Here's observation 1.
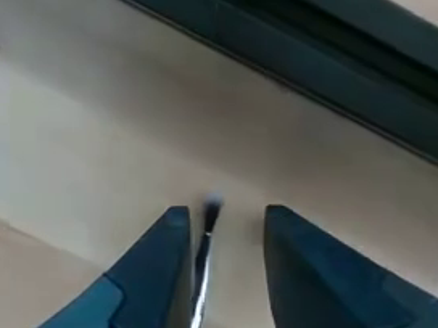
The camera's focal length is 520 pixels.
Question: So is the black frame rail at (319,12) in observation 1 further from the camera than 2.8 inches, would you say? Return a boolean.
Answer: true

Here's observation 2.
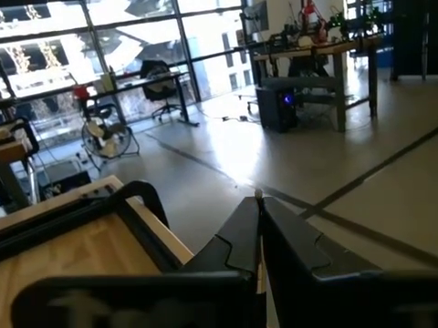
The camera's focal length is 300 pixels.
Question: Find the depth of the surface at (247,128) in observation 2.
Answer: about 143.2 inches

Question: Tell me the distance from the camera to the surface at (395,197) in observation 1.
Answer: about 4.5 inches

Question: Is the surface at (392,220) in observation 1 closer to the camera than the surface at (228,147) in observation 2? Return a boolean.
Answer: true

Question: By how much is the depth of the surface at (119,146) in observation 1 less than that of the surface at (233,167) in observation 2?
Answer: 100.7 inches

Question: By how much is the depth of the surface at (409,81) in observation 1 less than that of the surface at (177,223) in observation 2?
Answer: 76.0 inches

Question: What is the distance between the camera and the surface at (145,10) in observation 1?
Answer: about 4.1 inches

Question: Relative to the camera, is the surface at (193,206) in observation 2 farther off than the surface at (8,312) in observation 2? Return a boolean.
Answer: true

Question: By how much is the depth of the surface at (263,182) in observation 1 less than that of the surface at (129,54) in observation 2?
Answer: 171.8 inches

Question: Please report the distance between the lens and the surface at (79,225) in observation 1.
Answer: about 4.4 inches

